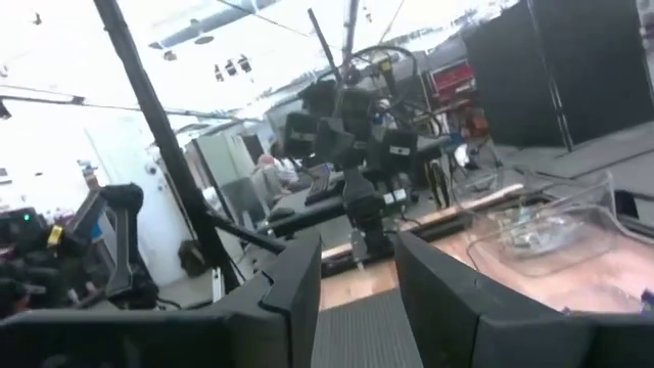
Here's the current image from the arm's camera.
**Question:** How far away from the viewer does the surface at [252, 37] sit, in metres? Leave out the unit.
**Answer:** 4.27

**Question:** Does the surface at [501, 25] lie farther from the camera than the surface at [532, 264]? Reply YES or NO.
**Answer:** YES

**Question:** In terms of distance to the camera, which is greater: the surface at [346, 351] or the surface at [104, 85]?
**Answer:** surface at [104, 85]

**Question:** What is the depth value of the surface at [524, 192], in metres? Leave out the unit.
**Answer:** 0.76

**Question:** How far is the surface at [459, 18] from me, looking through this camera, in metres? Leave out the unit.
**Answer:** 4.02

